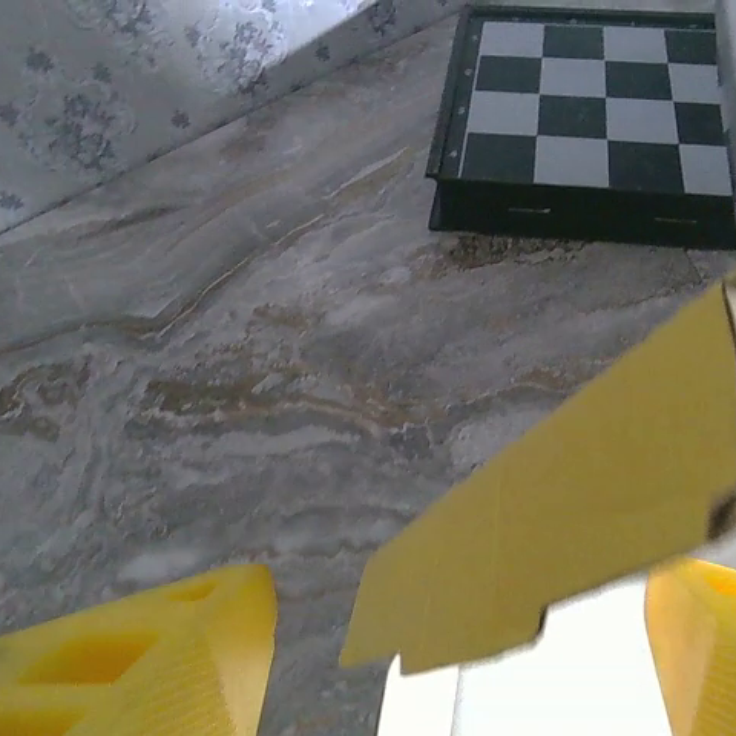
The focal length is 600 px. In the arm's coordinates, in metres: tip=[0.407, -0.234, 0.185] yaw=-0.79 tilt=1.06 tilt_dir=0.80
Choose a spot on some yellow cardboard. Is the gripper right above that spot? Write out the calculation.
Yellow cardboard: pixel (640, 471)
Going straight down, the gripper lands at: (457, 605)
Gap right in the picture ≈ 0.023 m
Gap up in the picture ≈ 0.006 m
Picture right, in the arm's axes = (cos(yaw), sin(yaw)) = (cos(-0.79), sin(-0.79)) = (0.704, -0.710)
Picture up, in the arm's axes = (-sin(yaw), cos(yaw)) = (0.710, 0.704)
Move = gap right · picture right + gap up · picture up = 0.023 · (0.704, -0.710) + 0.006 · (0.710, 0.704) = (0.020, -0.012) m
Goal = tip + move = (0.407, -0.234) + (0.020, -0.012) = (0.427, -0.246) m
Distance to move = √(0.020² + (-0.012)²) = 0.023 m
Lined up (within 0.02 m)? 0.023 ≥ 0.02, so no
